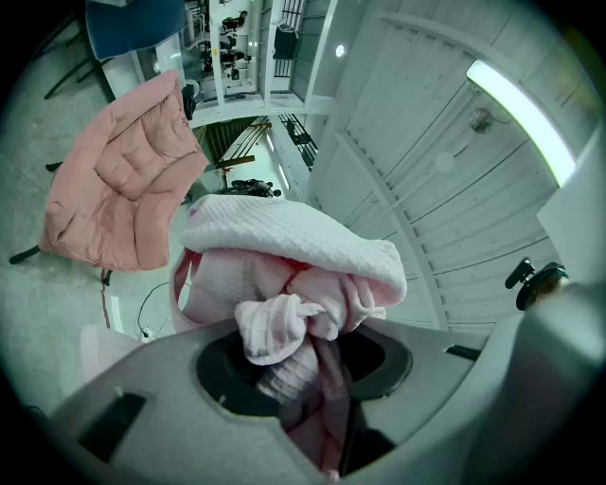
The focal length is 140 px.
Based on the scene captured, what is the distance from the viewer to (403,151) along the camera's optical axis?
137.1 centimetres

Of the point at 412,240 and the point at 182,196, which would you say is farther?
the point at 412,240

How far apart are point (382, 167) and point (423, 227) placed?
3.332 feet

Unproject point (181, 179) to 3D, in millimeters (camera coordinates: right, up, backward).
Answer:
(-706, 352, -635)

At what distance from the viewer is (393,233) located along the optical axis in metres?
1.955

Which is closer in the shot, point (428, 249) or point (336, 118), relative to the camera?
point (428, 249)

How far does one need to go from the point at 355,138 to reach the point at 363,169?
680mm

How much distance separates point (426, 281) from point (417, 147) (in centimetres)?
159.5

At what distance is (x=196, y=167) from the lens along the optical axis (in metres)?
0.708

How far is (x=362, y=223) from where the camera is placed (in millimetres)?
2574

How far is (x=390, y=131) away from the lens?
1422mm

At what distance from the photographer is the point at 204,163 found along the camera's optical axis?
0.756 meters

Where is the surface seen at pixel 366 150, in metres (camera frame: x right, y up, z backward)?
(0.982, 1.415, -1.911)

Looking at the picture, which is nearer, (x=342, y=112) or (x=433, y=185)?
(x=433, y=185)

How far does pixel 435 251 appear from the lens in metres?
1.388

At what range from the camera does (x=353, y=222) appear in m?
2.819

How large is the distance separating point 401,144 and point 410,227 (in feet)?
3.519
